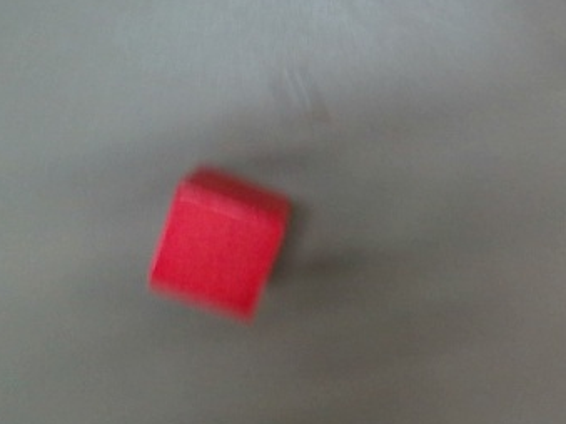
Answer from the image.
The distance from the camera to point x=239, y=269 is 28.7cm.
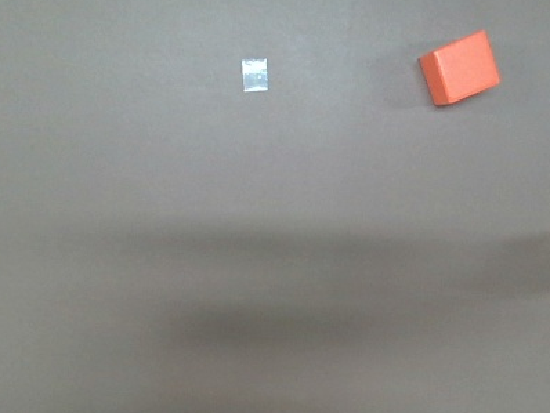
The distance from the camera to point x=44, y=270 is 56.6cm.
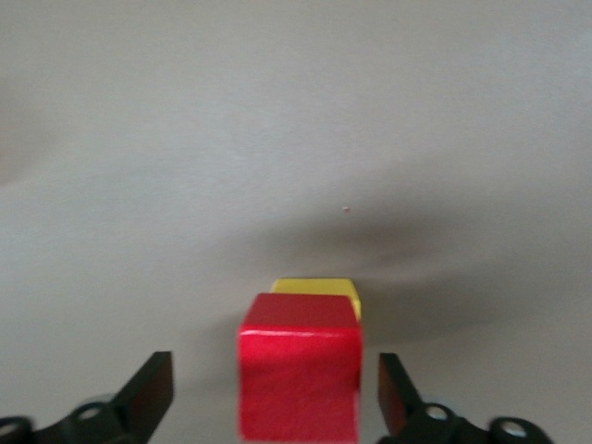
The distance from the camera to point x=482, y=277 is 23.0cm.
